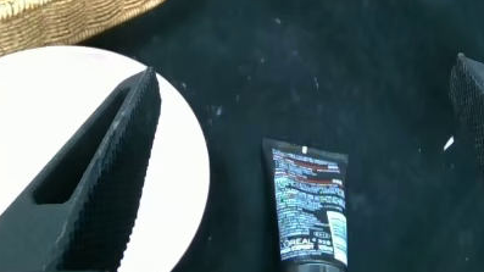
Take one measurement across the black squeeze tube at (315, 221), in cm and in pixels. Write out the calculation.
True span ~ 5.0 cm
Edge pixels: (277, 221), (345, 221)
Apparent span = 345 - 277 = 68 px
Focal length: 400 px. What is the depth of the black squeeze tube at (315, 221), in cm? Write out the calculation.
Depth = focal length * true span / apparent span = 400 * 5.0 / 68 = 29.4 cm
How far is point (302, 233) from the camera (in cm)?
26.2
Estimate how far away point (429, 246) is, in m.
0.32
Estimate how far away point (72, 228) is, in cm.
6.9
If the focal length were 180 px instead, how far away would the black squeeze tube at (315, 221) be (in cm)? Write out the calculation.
Depth = focal length * true span / apparent span = 180 * 5.0 / 68 = 13.2 cm
